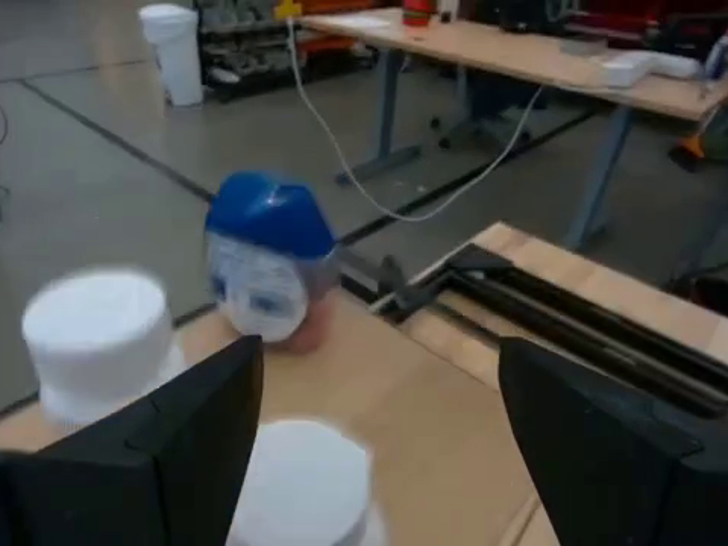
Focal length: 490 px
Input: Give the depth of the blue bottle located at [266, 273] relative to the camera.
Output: About 0.8 feet
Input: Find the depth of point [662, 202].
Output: About 9.1 feet
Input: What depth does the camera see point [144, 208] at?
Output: About 7.6 feet
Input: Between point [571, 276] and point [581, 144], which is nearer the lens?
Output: Point [571, 276]
